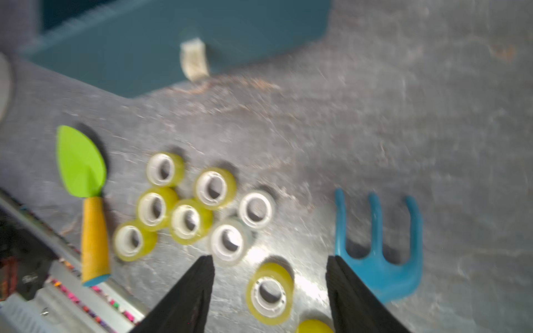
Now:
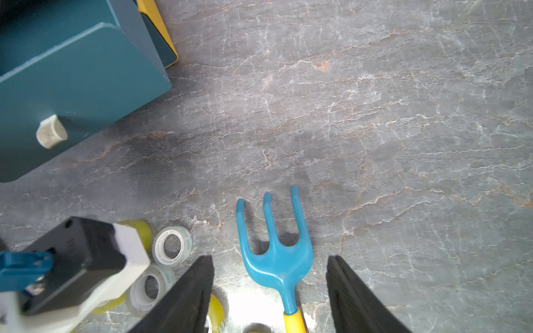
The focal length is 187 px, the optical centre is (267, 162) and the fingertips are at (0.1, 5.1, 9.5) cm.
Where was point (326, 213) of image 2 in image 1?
[440, 242]
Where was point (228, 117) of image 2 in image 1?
[347, 88]
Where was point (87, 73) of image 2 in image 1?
out of view
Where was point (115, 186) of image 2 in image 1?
[207, 127]
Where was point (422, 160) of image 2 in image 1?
out of view
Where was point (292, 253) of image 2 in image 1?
[393, 273]
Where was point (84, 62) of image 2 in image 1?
out of view
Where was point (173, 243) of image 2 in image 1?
[256, 207]
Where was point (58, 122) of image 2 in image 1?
[204, 52]
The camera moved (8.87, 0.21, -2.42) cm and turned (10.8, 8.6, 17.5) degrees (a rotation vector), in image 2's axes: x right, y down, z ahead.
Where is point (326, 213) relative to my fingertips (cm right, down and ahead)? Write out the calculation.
Match in image 1: (440, 242)
Lens distortion: small
Corrected for the turn = (440, 242) rotated by (-10.8, -8.6, -17.5) degrees = (423, 223)
Disparity in x = 423 − 326 = 97 px
Pixels from centre = 423 − 267 = 156 px
Depth = (focal length × move right − pixels from centre × move ahead) ÷ disparity = (187 × 8.87 − 156 × (-2.42)) ÷ 97 = (1658.69 − (-377.52)) ÷ 97 = 2036.21 ÷ 97 = 21.0 cm
Right of the camera ≈ 6.6 cm
Down from the camera ≈ 5.4 cm
From the fingertips = (right, down, depth) − fingertips = (6.6, 5.4, 21.0) − (0.1, 5.1, 9.5) = (6.5, 0.3, 11.5) cm
Is that point where the fingertips would close? no
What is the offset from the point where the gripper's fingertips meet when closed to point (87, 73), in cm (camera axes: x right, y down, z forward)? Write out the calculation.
Match in image 1: out of view, so can't triangulate
Depth ≈ 13.3 cm
Right of the camera ≈ -12.9 cm
Down from the camera ≈ -5.9 cm
From the fingertips = (right, down, depth) − fingertips = (-12.9, -5.9, 13.3) − (0.1, 5.1, 9.5) = (-13.0, -11.0, 3.8) cm
Is that point where the fingertips would close? no
